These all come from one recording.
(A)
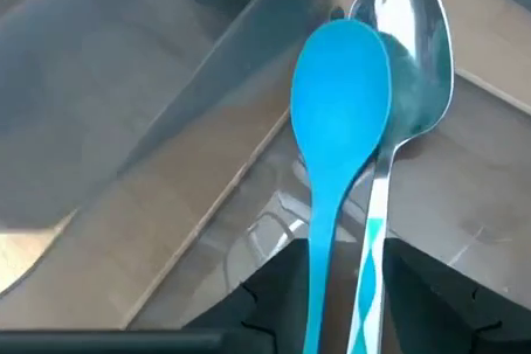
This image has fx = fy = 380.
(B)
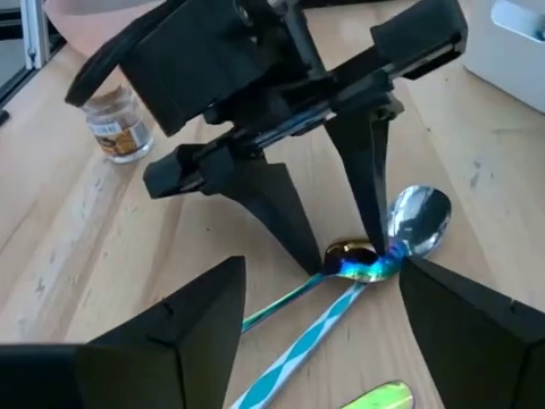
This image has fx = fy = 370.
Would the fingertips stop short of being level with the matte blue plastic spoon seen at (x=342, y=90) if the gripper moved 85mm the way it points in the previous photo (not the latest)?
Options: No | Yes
No
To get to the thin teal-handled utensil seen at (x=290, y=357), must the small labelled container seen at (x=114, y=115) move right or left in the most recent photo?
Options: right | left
right
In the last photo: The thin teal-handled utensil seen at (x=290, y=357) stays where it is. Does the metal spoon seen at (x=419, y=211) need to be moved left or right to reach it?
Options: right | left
left
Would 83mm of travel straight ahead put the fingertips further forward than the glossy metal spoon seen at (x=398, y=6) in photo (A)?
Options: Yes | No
Yes
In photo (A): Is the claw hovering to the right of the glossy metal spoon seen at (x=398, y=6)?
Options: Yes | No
No
